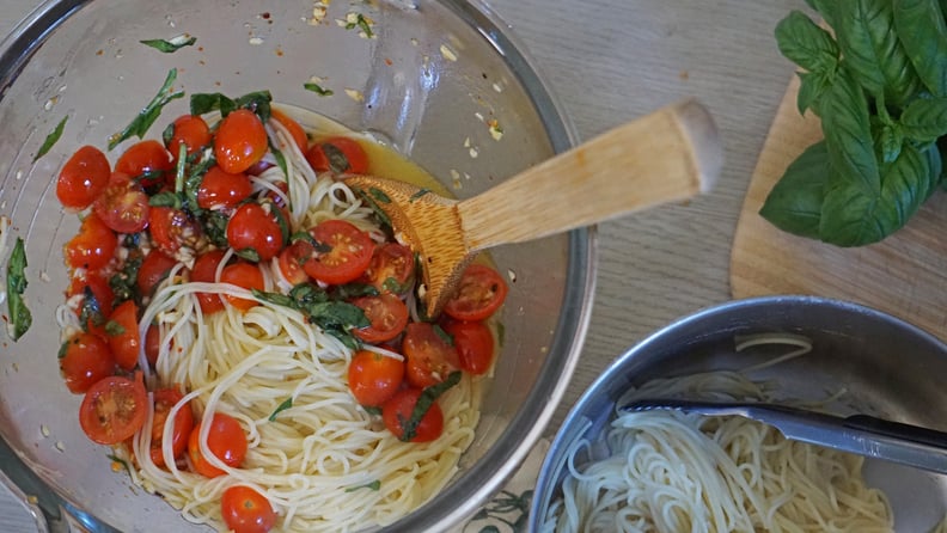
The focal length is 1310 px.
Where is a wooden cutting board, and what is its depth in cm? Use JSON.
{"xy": [834, 268], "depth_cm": 72.9}
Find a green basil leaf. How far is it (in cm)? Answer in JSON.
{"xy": [850, 133], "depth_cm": 63.8}
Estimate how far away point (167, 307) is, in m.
0.689
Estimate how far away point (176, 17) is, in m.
0.678
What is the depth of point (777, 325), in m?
0.682
